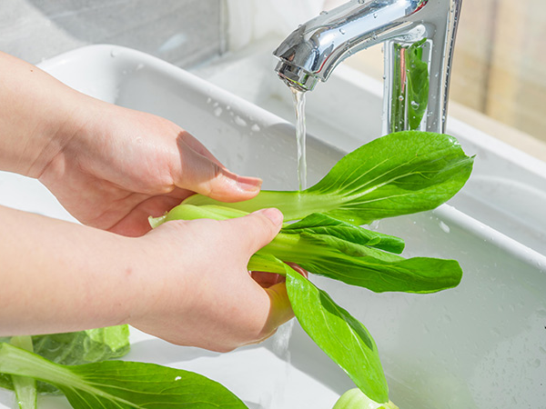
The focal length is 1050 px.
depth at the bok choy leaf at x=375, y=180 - 624 mm
